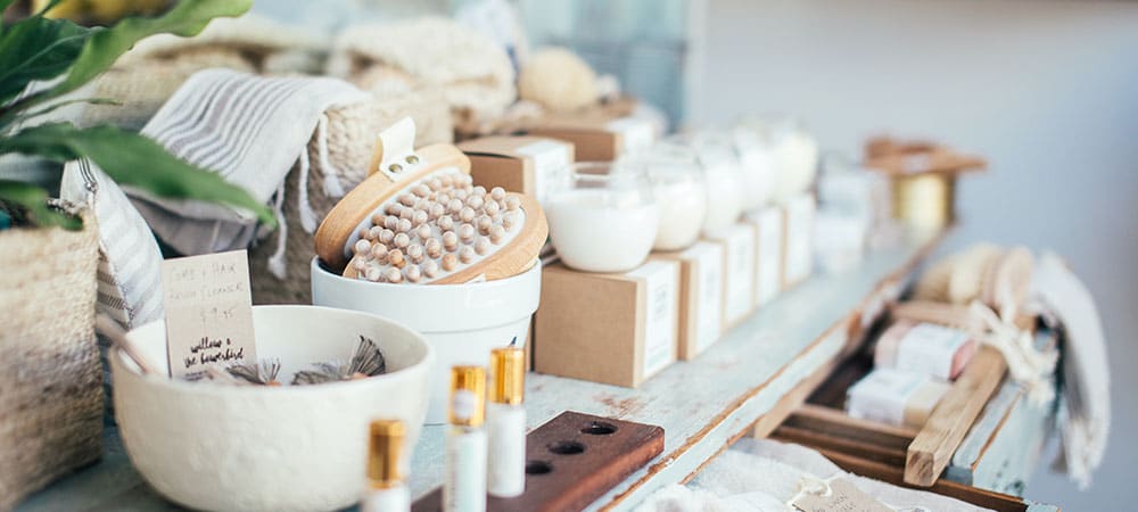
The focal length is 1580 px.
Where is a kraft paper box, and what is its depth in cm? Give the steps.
Position in the image: (608, 323)
Edges: (534, 338), (678, 308)
Size in pixels = √((678 − 534)² + (338 − 308)²) = 147 px
Actual size ≈ 11.8 cm
Distance from the camera = focal length × actual size ÷ size in pixels = 1580 × 11.8 ÷ 147 = 126.8 cm
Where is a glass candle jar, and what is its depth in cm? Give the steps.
Position in the image: (602, 217)
Edges: (561, 183), (646, 256)
Size in pixels = √((646 − 561)² + (256 − 183)²) = 112 px
Actual size ≈ 8.9 cm
Distance from the camera = focal length × actual size ÷ size in pixels = 1580 × 8.9 ÷ 112 = 125.6 cm
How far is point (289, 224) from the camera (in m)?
1.294
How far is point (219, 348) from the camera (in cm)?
105.6
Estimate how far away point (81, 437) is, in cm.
105.0
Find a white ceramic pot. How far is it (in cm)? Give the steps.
Position in the image: (442, 318)
Edges: (312, 297), (528, 329)
Size in pixels = √((528 − 312)² + (329 − 297)²) = 218 px
Actual size ≈ 15.5 cm
Distance from the camera = focal length × actual size ÷ size in pixels = 1580 × 15.5 ÷ 218 = 112.3 cm
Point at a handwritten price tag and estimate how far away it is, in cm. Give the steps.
Position in the image: (207, 312)
Edges: (203, 371), (211, 254)
Size in pixels = √((211 − 203)² + (371 − 254)²) = 117 px
Actual size ≈ 7.8 cm
Distance from the camera = focal length × actual size ÷ size in pixels = 1580 × 7.8 ÷ 117 = 105.3 cm
